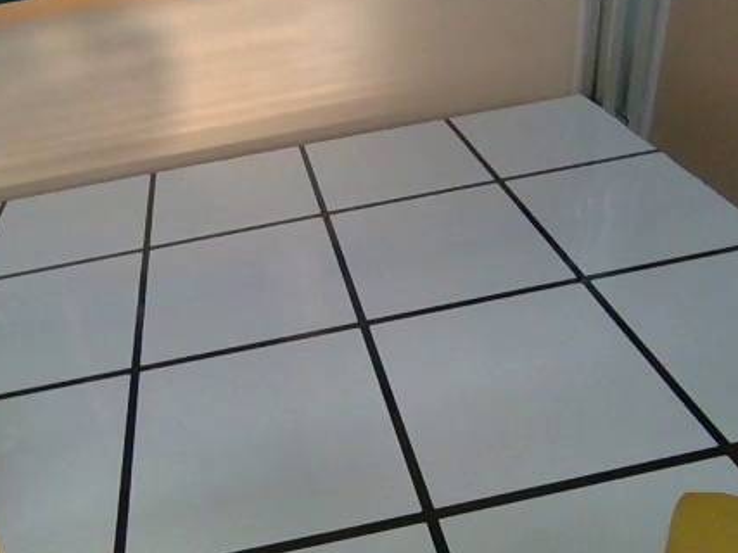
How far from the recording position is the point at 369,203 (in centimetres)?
38.2

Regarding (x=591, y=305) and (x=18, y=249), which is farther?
(x=18, y=249)

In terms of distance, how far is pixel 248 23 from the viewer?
442 millimetres

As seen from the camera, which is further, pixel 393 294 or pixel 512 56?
pixel 512 56

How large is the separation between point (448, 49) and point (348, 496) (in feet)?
1.146

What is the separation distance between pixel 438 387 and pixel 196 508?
98 mm

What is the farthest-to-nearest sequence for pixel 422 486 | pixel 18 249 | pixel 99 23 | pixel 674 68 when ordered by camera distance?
pixel 674 68 > pixel 99 23 > pixel 18 249 > pixel 422 486

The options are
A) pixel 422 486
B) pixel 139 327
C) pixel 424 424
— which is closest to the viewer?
pixel 422 486

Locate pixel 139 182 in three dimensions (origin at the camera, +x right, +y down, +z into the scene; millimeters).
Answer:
(-149, -61, 431)

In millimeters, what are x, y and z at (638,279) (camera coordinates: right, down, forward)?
(116, 1, 306)

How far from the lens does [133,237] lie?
373mm

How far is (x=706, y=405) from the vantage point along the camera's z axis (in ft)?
0.801

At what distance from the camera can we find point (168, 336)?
0.299 metres

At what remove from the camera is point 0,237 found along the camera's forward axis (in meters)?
0.388

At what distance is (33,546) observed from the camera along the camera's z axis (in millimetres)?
213

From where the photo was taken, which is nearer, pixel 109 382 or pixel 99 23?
pixel 109 382

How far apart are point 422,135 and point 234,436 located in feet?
0.868

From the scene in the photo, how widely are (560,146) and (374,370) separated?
21.8 centimetres

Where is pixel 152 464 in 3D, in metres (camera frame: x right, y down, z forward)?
(-0.078, 0.068, 0.239)

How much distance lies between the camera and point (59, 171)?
1.513 ft

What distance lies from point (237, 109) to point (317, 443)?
295mm

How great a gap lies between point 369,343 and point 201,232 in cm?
13.7

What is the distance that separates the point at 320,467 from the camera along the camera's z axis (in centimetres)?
23.3
